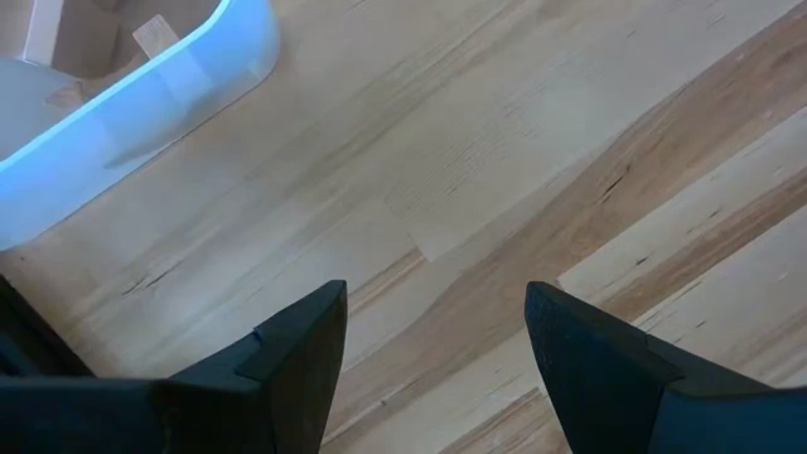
whats the distance to the white bin seen at (98, 144) from the gripper fingers
13.5 cm.
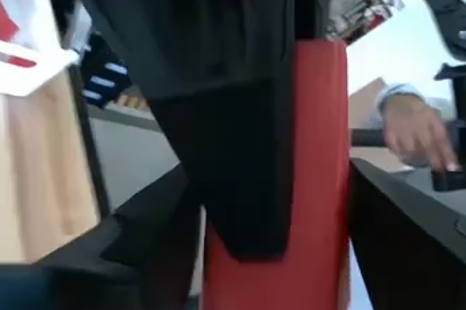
whats the distance to the red block seen at (285, 295) from the gripper fingers
2.7 cm.
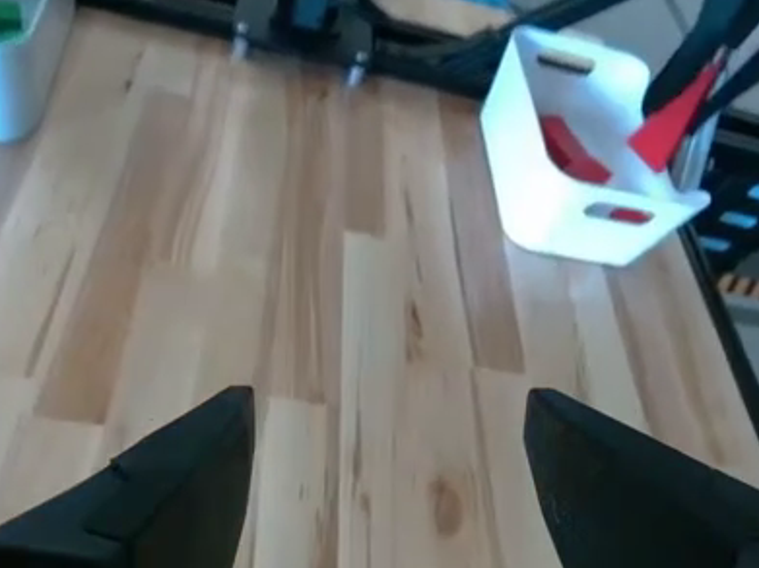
whats the distance to the white bin seen at (558, 208) from the gripper fingers
39.9 cm.
